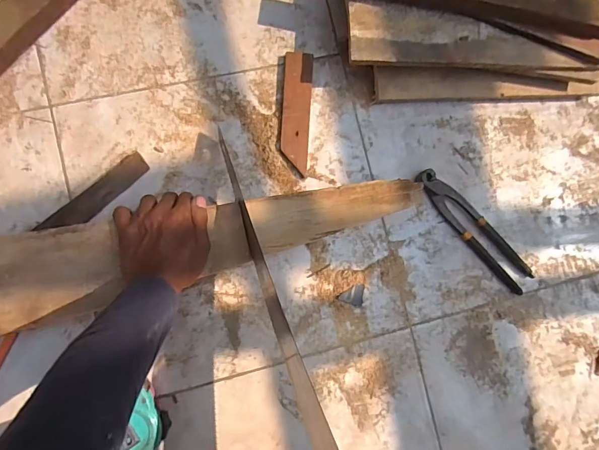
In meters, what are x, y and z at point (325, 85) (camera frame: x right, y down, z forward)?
(0.037, -0.199, 0.573)

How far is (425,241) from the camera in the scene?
0.58 metres

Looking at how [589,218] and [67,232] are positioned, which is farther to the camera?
[589,218]

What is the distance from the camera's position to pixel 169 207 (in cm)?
45.3

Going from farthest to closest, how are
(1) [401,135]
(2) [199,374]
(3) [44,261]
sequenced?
(1) [401,135], (2) [199,374], (3) [44,261]

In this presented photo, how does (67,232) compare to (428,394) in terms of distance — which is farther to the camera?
(428,394)

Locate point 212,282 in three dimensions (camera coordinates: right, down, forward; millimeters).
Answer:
(-117, 77, 533)

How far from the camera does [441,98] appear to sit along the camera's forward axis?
0.58 metres

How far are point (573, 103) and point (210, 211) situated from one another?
57.4cm

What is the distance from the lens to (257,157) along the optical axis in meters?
0.55

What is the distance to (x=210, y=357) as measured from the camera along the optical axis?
52.5 centimetres

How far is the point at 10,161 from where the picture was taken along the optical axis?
0.51 metres

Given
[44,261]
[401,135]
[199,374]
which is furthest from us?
[401,135]

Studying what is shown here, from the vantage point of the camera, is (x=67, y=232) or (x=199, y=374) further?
(x=199, y=374)

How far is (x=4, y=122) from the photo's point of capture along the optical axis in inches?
20.28

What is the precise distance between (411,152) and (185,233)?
1.119 feet

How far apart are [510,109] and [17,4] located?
686 mm

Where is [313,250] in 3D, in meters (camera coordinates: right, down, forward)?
(0.019, 0.036, 0.553)

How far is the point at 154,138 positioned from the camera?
536 mm

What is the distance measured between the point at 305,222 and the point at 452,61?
28.2 cm

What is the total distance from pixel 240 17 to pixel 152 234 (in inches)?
13.33

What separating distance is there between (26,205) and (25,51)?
203 mm

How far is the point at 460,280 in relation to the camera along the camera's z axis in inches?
22.76
